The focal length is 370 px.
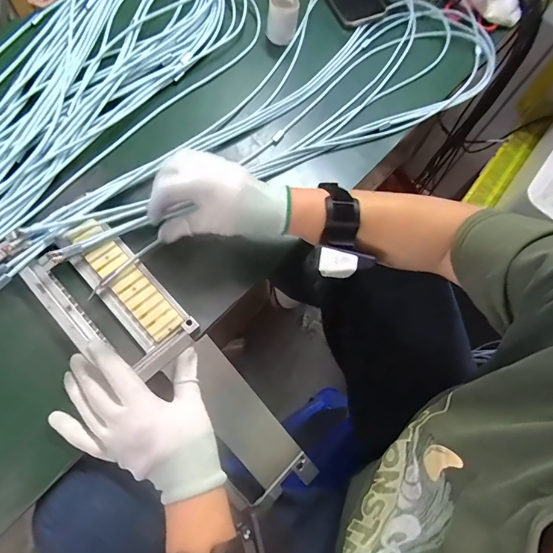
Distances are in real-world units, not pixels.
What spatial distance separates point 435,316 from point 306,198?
232 millimetres

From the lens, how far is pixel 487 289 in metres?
0.331

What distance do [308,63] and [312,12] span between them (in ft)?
0.245

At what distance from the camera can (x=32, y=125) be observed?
44.6 centimetres

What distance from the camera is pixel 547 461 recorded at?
0.664ft

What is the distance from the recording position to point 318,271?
36.9cm

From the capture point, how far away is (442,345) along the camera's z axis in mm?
486

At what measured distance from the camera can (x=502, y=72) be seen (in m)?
0.766

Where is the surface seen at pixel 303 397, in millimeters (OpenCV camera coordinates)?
(79, 354, 1090)

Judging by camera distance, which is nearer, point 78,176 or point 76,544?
point 76,544

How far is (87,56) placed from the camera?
504 mm

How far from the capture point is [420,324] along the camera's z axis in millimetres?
484

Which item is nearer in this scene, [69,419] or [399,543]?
[399,543]

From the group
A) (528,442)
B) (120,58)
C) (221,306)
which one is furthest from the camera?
(120,58)

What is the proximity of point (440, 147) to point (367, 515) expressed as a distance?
93.0cm

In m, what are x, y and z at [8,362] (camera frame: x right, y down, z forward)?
(-0.251, 0.081, 0.354)

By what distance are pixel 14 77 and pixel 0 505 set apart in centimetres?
49.0

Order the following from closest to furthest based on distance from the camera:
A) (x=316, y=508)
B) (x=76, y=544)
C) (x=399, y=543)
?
1. (x=399, y=543)
2. (x=76, y=544)
3. (x=316, y=508)

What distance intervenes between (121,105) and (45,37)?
152 millimetres

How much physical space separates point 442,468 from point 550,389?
96 millimetres

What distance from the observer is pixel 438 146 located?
3.236 feet

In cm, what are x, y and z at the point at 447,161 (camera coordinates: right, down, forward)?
(47.6, -32.0, 103.5)

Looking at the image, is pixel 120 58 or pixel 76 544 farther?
pixel 120 58
